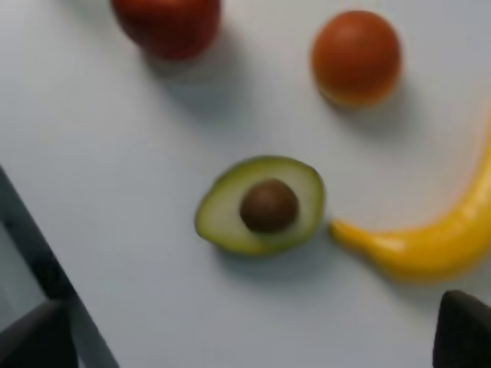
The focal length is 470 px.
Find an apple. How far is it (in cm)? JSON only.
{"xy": [169, 23], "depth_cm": 31.3}
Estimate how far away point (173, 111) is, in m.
0.363
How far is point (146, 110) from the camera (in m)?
0.363
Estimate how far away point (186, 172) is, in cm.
35.6
